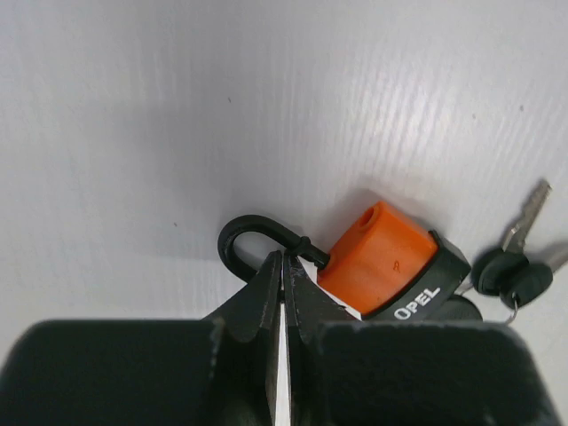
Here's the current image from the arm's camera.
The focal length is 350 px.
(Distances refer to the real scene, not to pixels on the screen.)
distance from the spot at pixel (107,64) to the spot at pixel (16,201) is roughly 7 centimetres
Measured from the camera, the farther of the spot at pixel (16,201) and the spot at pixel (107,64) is the spot at pixel (16,201).
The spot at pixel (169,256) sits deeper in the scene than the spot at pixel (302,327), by 8 centimetres.
